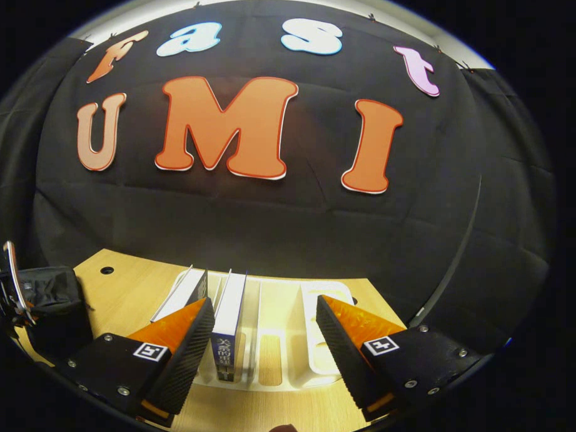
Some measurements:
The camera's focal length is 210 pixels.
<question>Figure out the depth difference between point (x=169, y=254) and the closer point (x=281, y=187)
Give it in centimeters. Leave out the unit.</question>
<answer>7.8</answer>
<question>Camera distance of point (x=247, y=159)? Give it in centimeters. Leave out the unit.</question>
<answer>45.2</answer>
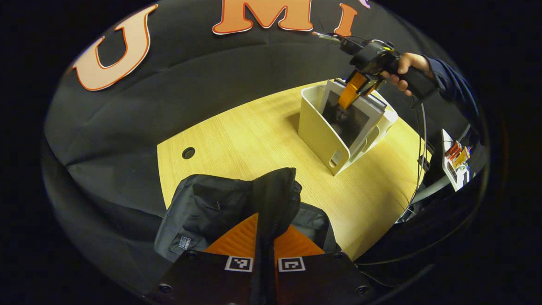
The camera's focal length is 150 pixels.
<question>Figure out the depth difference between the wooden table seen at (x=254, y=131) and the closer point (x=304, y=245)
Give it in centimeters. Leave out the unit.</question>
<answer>53.8</answer>
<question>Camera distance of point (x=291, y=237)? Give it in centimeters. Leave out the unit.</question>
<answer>9.7</answer>
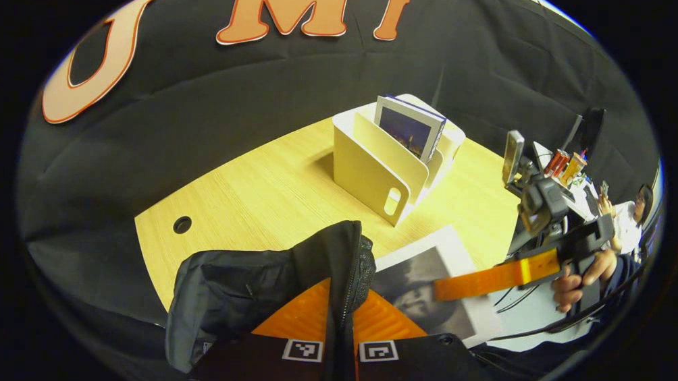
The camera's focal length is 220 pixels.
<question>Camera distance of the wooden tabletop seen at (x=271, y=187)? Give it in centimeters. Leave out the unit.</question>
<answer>61.0</answer>
